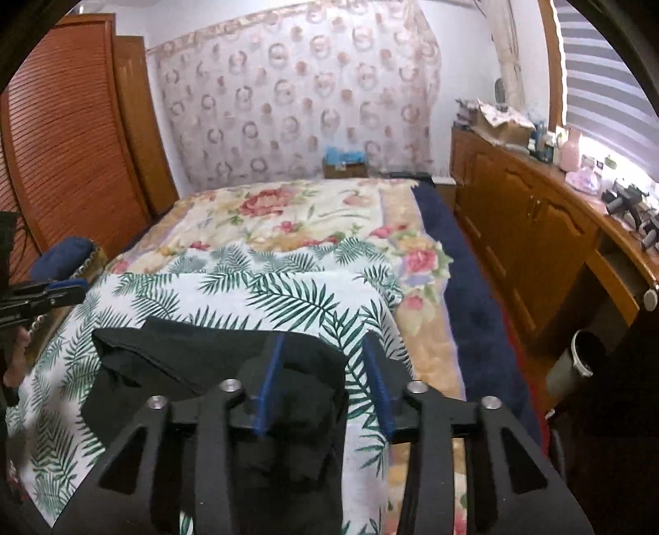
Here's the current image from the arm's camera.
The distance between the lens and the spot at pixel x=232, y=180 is 200.9 cm.
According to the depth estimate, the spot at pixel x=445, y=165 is 176.9 cm from the camera.
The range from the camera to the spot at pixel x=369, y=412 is 17.4 cm.
